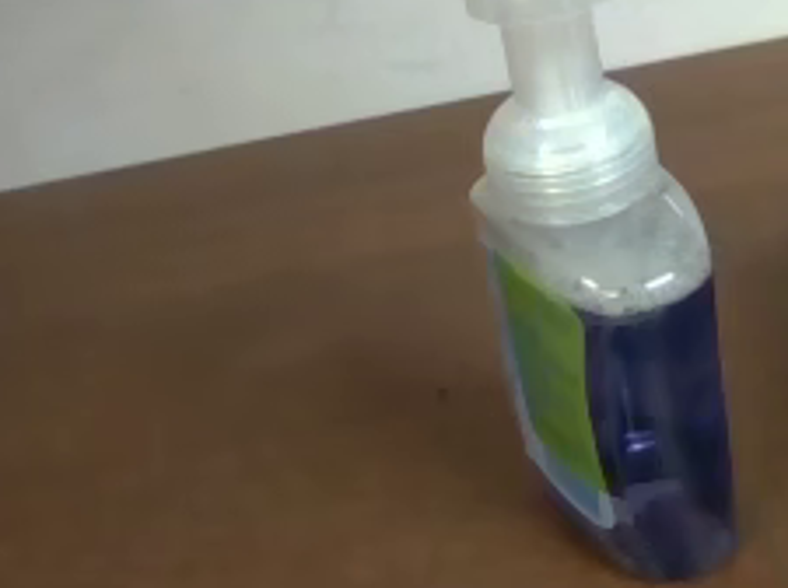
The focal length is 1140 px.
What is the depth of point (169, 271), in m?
0.523
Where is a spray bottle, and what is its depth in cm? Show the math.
Pixel: (593, 232)
Edges: (490, 266), (700, 224)
Apparent size = √((700 - 490)² + (266 - 224)²) = 214 px
True size ≈ 5.1 cm
Depth = focal length × true size / apparent size = 1140 × 5.1 / 214 = 27.2 cm
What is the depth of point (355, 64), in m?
0.615
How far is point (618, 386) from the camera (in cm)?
27.6
